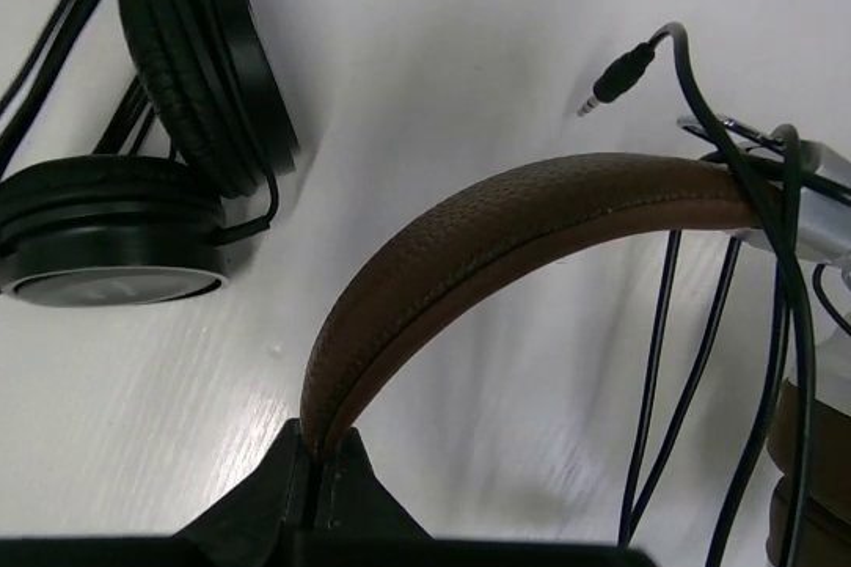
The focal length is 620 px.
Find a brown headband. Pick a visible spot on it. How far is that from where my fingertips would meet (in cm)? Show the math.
Where the fingertips would meet: at (323, 439), depth ≈ 14.9 cm
Brown headband: at (517, 222), depth ≈ 10.5 cm
Ahead = object depth - fingertip depth = 10.5 - 14.9 = -4.4 cm
Right of the fingertips ≈ 3.5 cm
Down from the fingertips ≈ -4.2 cm
Total distance = √(ahead² + right² + down²) = √((-4.4)² + 3.5² + (-4.2)²) = 7.0 cm
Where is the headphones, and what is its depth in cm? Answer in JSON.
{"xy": [99, 230], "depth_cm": 16.3}
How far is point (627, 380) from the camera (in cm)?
22.9
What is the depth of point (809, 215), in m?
0.110
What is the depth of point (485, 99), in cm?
21.6
